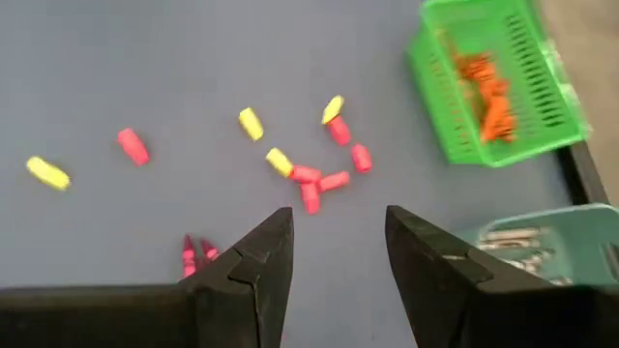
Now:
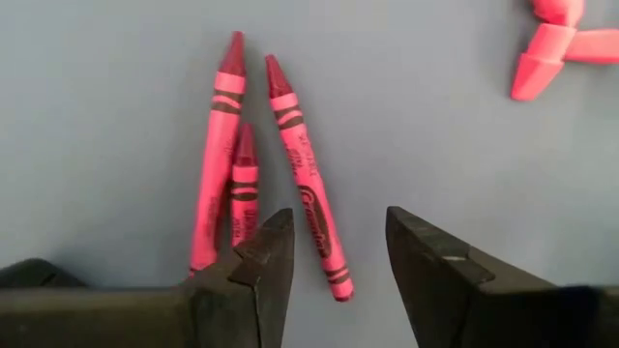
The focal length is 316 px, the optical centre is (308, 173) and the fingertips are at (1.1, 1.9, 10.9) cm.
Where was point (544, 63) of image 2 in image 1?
[310, 199]
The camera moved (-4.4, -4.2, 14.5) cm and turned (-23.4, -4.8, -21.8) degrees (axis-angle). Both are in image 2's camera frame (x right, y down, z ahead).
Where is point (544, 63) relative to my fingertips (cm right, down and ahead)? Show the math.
In image 1: (310, 199)
Lens distortion: small
Without the rotation = (310, 199) rotated by (23.4, 4.8, 21.8) degrees = (352, 73)
Parallax in x = 352 - 544 = -192 px
Pixels from centre = 352 - 308 = 44 px
Depth = (focal length · move right - pixels from centre · move ahead) / parallax = (316 · (-4.4) - 44 · 14.5) / (-192) = (-1390.4 - 638) / (-192) = -2028.4 / (-192) = 10.6 cm
Right of the camera = (x - centre x) · depth / focal length = (544 - 308) · 10.6 / 316 = 7.9 cm
Down from the camera = (y - centre y) · depth / focal length = (63 - 173) · 10.6 / 316 = -3.7 cm
Offset = (right, down, depth) - fingertips = (7.9, -3.7, 10.6) - (1.1, 1.9, 10.9) = (6.8, -5.6, -0.3) cm
Between the fingers? no
